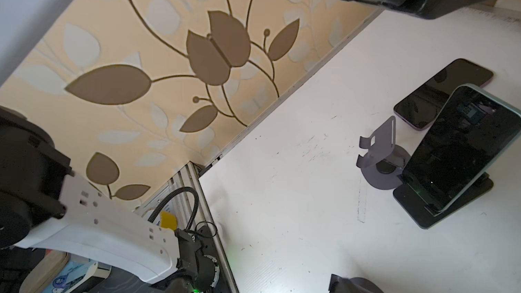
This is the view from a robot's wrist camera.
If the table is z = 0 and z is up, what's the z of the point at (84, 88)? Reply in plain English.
Relative to the table, the height of the point at (84, 88) is 11.7 inches.

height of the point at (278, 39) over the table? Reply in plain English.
Measured up from the table, the point at (278, 39) is at 3.6 inches.

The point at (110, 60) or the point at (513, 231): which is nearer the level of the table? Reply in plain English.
Of the point at (110, 60) and the point at (513, 231), the point at (513, 231) is lower.

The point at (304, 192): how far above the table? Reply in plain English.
Relative to the table, the height of the point at (304, 192) is 0.0 inches.

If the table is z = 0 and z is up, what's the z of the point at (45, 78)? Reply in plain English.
The point at (45, 78) is 13.8 inches above the table.

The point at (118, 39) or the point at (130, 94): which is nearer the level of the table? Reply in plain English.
The one that's lower is the point at (130, 94).

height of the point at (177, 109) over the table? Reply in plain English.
Measured up from the table, the point at (177, 109) is at 5.4 inches.

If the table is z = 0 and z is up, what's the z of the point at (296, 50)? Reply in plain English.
Measured up from the table, the point at (296, 50) is at 1.4 inches.

